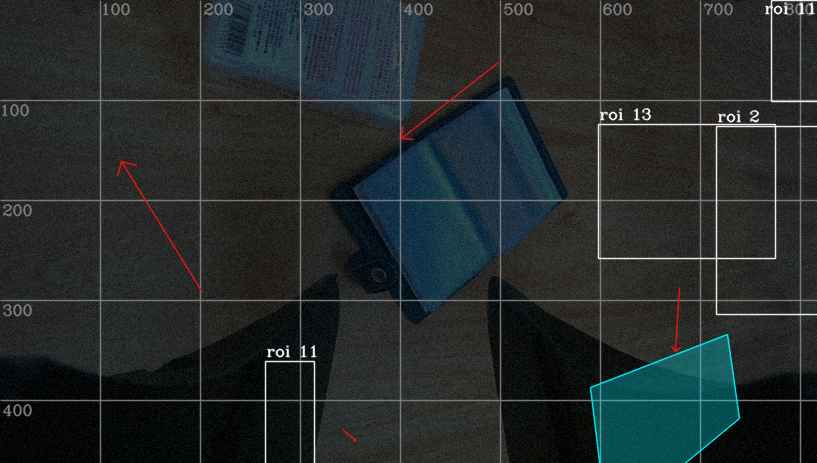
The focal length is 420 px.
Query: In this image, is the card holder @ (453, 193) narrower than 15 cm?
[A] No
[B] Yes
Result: [B] Yes
